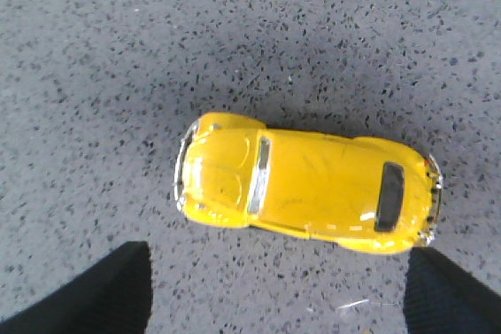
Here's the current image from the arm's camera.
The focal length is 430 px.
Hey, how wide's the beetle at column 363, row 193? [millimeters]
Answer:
Roughly 42mm.
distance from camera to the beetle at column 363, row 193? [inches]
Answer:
I'd say 6.4in.
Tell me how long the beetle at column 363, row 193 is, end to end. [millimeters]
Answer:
Somewhere around 116mm.
